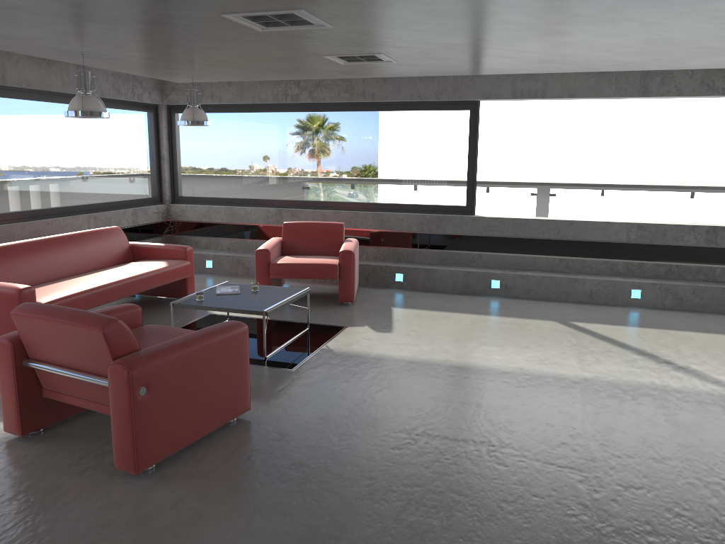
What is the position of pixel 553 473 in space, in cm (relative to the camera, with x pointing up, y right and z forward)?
(-115, 109, 358)

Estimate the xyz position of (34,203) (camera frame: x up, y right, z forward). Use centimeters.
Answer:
(81, -389, 744)

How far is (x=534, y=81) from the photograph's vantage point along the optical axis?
25.6 ft

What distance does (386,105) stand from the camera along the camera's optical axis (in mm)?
8542

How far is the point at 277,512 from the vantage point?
317 centimetres

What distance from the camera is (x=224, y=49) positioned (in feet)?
17.6

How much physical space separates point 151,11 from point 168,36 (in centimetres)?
88

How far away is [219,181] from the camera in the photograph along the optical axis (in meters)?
9.57

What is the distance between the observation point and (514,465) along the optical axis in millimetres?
3674

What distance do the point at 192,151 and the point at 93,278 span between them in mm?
3845

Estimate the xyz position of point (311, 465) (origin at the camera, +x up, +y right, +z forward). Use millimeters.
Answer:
(-1124, -294, 3643)

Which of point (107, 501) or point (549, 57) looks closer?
point (107, 501)

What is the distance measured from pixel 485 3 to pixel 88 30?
9.40ft

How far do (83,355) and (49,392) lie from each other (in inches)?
23.5

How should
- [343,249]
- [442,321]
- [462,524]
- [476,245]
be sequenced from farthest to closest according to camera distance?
1. [476,245]
2. [343,249]
3. [442,321]
4. [462,524]

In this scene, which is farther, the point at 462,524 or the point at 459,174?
the point at 459,174

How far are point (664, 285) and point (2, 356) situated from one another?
22.3 ft

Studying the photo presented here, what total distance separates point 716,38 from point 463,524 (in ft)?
13.1

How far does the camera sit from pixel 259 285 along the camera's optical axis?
255 inches

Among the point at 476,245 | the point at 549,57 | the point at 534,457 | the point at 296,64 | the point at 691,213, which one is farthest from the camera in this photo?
the point at 691,213

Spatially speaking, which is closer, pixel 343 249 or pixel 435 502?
pixel 435 502

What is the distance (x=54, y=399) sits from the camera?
3.93m

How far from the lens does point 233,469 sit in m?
3.59
